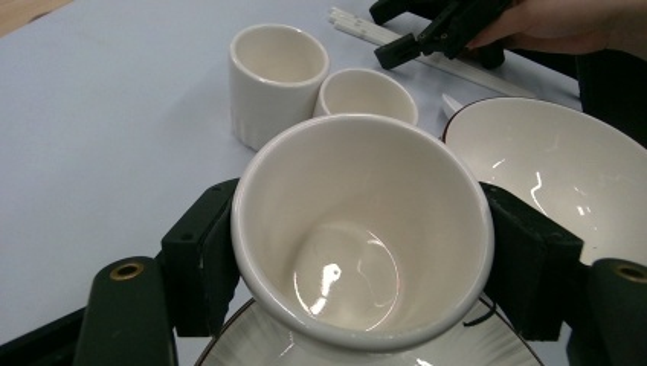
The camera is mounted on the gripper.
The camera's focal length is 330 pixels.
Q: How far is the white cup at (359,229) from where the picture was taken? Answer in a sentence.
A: The depth of the white cup at (359,229) is 12.4 centimetres.
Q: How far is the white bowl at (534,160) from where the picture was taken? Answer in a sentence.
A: The depth of the white bowl at (534,160) is 20.8 centimetres.
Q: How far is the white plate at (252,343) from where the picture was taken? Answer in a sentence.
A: The depth of the white plate at (252,343) is 15.1 centimetres.
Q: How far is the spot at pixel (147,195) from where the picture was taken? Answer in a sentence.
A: The depth of the spot at pixel (147,195) is 20.9 centimetres.
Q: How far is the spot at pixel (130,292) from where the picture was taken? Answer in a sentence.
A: The depth of the spot at pixel (130,292) is 6.0 centimetres.
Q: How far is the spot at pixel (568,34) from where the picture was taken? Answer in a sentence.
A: The depth of the spot at pixel (568,34) is 28.7 centimetres.
